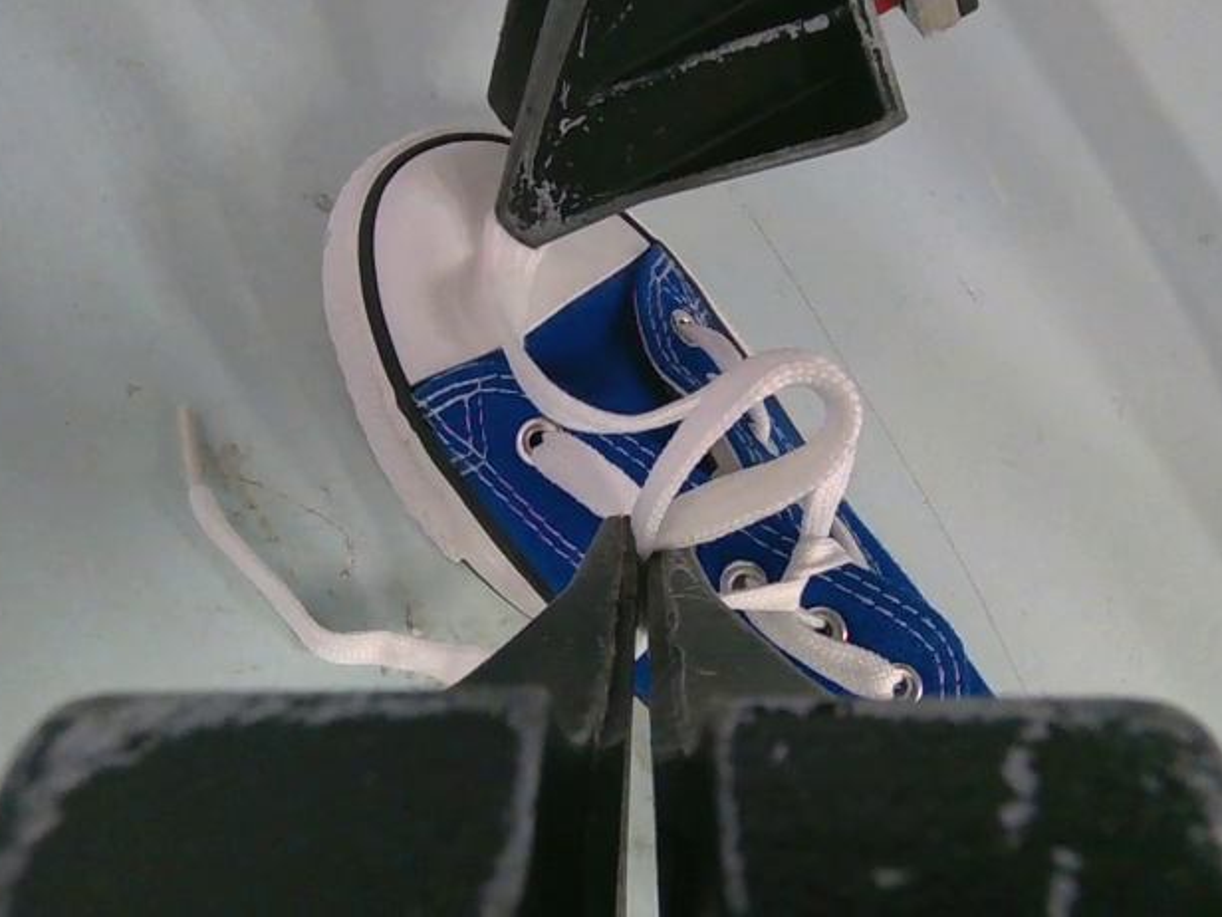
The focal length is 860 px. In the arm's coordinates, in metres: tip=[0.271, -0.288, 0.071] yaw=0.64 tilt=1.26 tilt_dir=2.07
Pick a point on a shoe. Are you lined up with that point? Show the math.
Shoe: at (562, 392)
Going straight down, the gripper lands at: (644, 544)
Error right in the image ≈ -0.011 m
Error up in the image ≈ 0.033 m
Image right, in the arm's axes = (cos(yaw), sin(yaw)) = (cos(0.64), sin(0.64)) = (0.802, 0.597)
Image up, in the arm's axes = (-sin(yaw), cos(yaw)) = (-0.597, 0.802)
Move = error right * image right + error up * image up = -0.011 * (0.802, 0.597) + 0.033 * (-0.597, 0.802) = (-0.029, 0.020) m
New position = tip + move = (0.271, -0.288) + (-0.029, 0.020) = (0.242, -0.268) m
Length of the move = sqrt((-0.029)^2 + 0.020^2) = 0.035 m
Lined up (within 0.02 m)? 0.035 >= 0.02, so no
